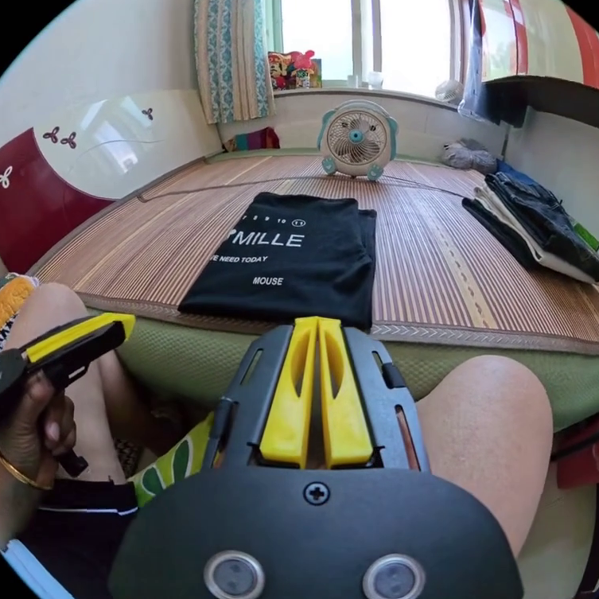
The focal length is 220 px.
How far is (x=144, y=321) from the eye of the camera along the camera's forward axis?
38.5 centimetres

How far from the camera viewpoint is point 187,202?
868 millimetres

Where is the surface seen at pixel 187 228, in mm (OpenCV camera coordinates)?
(-342, -219, 619)

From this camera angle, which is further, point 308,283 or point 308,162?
point 308,162

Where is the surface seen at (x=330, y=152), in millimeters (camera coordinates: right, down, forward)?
(127, -660, 876)

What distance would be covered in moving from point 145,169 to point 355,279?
1557mm

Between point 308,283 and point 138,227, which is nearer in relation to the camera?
point 308,283

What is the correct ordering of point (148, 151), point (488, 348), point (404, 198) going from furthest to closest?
point (148, 151) > point (404, 198) > point (488, 348)

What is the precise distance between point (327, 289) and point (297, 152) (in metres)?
1.659

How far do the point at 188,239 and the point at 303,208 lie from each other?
1.044ft

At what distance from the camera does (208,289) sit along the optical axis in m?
0.392

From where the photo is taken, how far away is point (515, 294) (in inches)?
12.41

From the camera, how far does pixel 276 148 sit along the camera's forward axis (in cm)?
178.5

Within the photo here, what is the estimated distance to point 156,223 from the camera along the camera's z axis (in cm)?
73.0

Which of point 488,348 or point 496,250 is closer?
point 488,348

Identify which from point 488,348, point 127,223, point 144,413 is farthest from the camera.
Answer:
point 127,223

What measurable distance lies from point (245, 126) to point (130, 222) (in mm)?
1561

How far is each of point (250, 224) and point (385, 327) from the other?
407 millimetres

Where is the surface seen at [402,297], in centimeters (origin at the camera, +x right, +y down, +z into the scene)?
(17.2, -0.5, 34.6)

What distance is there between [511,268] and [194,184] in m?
1.456

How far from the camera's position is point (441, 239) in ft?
1.551

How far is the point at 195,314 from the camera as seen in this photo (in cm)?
37.8

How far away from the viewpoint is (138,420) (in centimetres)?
40.0
